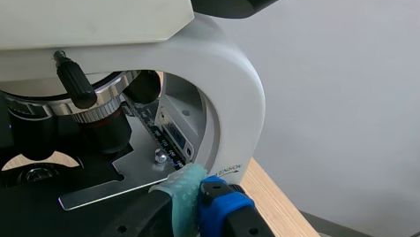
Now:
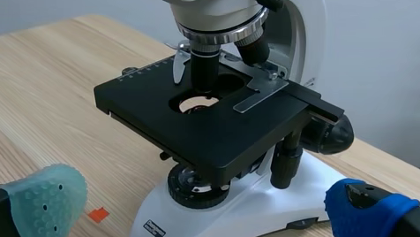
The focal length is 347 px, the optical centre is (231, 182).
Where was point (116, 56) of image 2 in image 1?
hidden
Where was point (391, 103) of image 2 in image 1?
[386, 172]
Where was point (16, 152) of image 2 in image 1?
out of view
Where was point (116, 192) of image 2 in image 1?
out of view
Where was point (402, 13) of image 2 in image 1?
out of view
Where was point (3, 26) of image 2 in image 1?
out of view
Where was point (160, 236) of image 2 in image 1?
out of view
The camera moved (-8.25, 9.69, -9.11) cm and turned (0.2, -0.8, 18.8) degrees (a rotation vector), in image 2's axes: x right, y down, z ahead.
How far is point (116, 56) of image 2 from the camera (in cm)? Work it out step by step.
Match in image 1: hidden, so can't triangulate
Depth ~ 71.7 cm
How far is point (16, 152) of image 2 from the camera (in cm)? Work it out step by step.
Match in image 1: out of view, so can't triangulate
Depth ~ 48.6 cm
